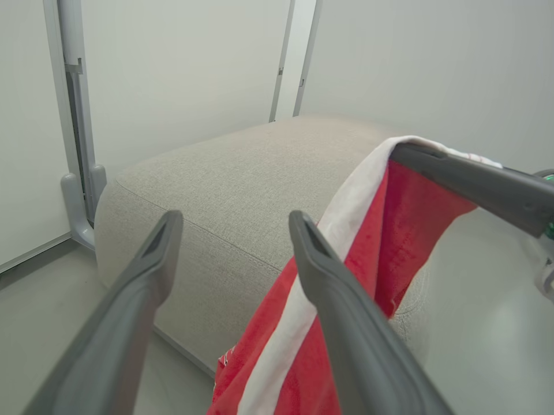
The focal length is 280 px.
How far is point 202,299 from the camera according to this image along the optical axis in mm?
385

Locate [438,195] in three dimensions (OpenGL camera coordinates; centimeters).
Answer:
(8.6, 0.6, -15.9)

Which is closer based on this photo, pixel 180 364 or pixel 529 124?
pixel 180 364

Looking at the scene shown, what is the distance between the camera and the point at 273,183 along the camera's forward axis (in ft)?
1.55

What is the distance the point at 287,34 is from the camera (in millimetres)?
1296

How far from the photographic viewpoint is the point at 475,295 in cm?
90.7

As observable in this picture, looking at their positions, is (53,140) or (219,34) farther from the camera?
(219,34)

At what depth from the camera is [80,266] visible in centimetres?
69.5

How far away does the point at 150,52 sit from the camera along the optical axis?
703 millimetres

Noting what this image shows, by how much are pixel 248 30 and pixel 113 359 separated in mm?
1219

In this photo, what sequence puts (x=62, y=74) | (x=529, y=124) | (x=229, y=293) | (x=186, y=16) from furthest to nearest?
(x=529, y=124), (x=186, y=16), (x=62, y=74), (x=229, y=293)

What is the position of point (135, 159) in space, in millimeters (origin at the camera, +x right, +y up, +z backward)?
(-428, 145, -804)

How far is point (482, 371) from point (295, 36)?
1.38m

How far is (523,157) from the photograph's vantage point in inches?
44.42

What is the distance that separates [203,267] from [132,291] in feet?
1.04

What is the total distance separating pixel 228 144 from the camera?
615mm

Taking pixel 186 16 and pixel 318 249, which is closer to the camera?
pixel 318 249

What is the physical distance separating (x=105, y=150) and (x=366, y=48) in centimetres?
109.6

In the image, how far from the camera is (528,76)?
1.01 m

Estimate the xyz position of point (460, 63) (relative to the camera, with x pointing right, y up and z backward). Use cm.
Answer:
(68.2, 54.0, -108.0)

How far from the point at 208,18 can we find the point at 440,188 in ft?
3.11

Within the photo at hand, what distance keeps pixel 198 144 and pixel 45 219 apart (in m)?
0.42

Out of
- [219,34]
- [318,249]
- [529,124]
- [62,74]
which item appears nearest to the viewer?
[318,249]
